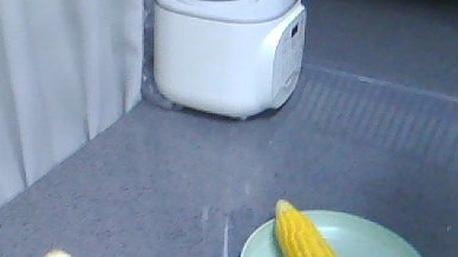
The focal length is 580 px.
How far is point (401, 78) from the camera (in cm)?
104.5
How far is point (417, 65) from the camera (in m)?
1.086
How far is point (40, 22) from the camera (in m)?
0.707
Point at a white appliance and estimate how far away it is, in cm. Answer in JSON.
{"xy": [230, 12], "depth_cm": 80.8}
